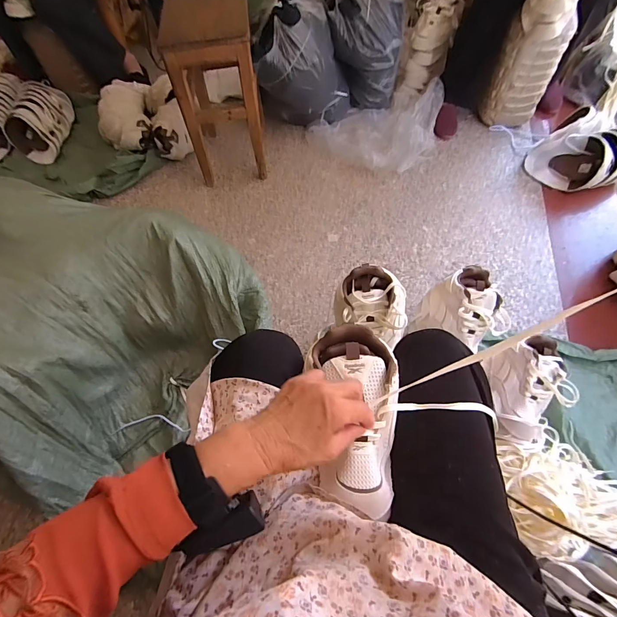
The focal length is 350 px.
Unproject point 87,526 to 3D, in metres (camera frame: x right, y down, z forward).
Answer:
(-0.154, 0.152, 0.221)

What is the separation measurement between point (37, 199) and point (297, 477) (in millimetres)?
778

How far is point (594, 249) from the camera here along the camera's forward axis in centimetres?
107.6

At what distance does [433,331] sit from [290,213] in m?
0.800

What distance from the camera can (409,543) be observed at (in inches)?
10.96

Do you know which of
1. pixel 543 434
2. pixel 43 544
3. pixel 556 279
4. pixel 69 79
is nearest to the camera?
pixel 43 544

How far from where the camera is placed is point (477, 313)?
2.455 feet

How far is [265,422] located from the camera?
11.75 inches

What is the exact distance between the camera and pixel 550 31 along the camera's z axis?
3.655 feet

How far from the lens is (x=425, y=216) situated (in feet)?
3.757

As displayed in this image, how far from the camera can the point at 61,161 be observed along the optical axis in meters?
1.288

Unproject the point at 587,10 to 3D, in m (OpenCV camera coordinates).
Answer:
(0.804, -0.857, 1.129)

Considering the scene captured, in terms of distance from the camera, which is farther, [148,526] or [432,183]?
[432,183]

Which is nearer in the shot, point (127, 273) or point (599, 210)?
point (127, 273)

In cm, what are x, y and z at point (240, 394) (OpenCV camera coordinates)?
(-8.2, 10.5, 40.5)

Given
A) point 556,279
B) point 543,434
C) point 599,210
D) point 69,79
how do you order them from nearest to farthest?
point 543,434 < point 556,279 < point 599,210 < point 69,79

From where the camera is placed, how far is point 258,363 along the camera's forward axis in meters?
0.455

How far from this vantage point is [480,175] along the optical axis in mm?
1247

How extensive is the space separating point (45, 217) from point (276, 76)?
2.692ft

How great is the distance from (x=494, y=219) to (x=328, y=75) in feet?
2.393

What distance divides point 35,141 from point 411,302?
1.474 m

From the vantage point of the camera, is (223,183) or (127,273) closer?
(127,273)

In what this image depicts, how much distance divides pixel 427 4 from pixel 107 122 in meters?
1.196
